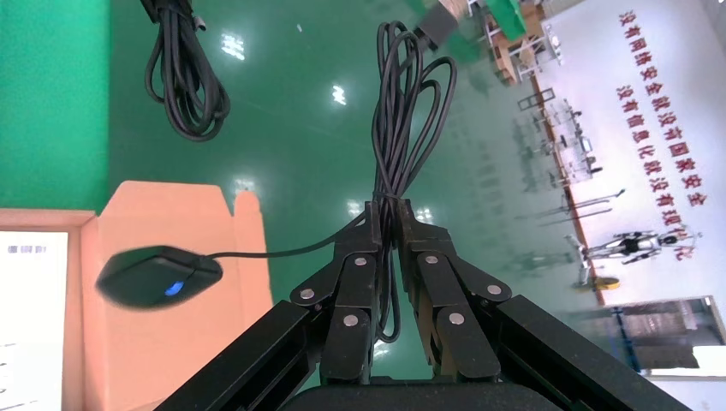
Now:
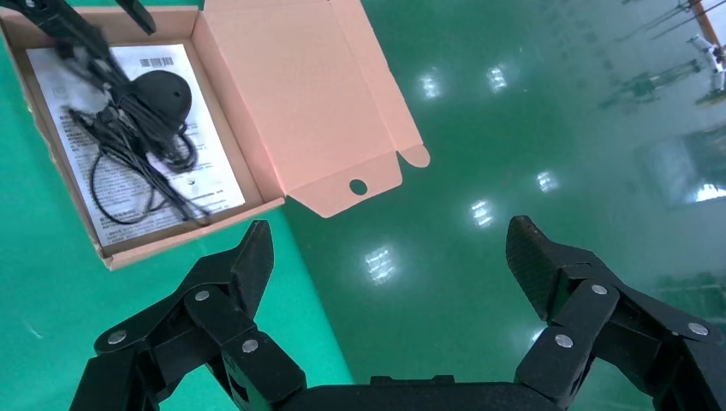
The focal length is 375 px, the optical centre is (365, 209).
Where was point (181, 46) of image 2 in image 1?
[65, 234]
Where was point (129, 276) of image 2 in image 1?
out of view
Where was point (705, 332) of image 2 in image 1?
on the gripper
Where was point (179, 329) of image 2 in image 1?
on the gripper
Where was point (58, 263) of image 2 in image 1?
out of view
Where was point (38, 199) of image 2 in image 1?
out of view
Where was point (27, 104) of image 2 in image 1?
out of view
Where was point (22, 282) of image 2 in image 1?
out of view
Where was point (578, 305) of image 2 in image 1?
on the gripper
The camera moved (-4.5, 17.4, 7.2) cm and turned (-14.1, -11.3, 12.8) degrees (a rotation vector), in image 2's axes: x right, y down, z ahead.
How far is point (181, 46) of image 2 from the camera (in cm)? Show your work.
Match in image 1: (65, 234)
Lens distortion: small
Without the rotation = (65, 234) rotated by (14.1, 11.3, -12.8) degrees = (173, 195)
Disparity in y = 195 - 46 = 149 px
Pixels from centre = 195 - 209 = -14 px
Depth = (focal length * move down - pixels from centre * move ahead) / disparity = (375 * 17.4 - (-14) * 7.2) / 149 = (6525 - (-100.8)) / 149 = 6625.8 / 149 = 44.5 cm
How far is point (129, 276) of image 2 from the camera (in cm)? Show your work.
Match in image 1: out of view, so can't triangulate
Estimated depth ~ 36.0 cm
